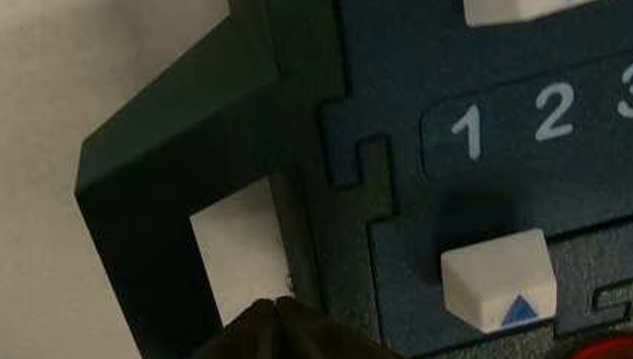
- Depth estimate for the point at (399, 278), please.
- 0.125 meters
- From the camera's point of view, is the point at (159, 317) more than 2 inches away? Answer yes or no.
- yes
